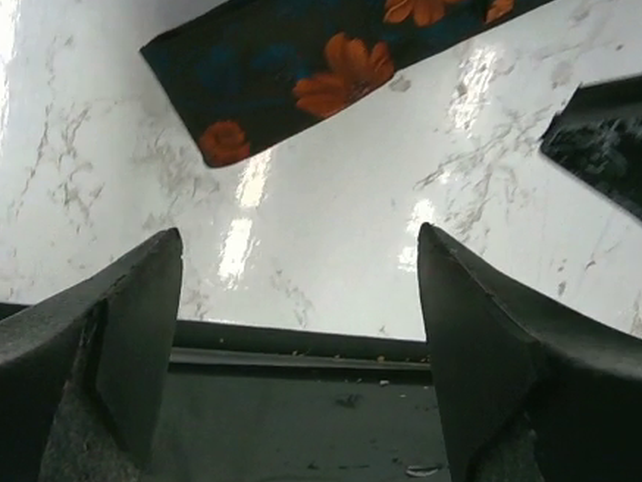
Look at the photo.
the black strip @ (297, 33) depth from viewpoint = 20.0 cm
